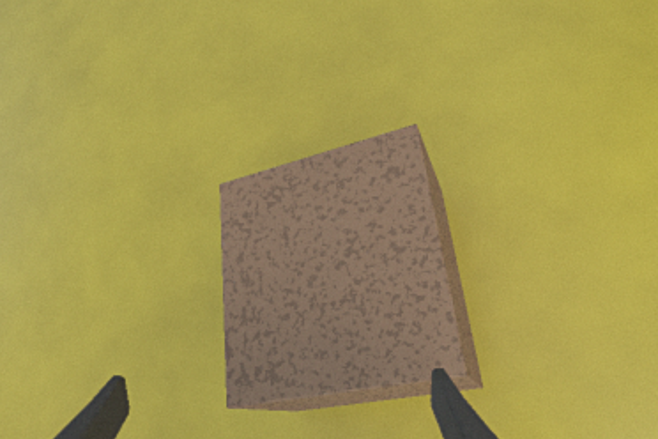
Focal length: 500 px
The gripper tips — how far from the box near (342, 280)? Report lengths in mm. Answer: approximately 75 mm
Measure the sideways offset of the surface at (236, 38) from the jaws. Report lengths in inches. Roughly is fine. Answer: left 2 in
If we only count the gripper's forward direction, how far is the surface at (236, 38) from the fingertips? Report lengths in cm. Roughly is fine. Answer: approximately 29 cm
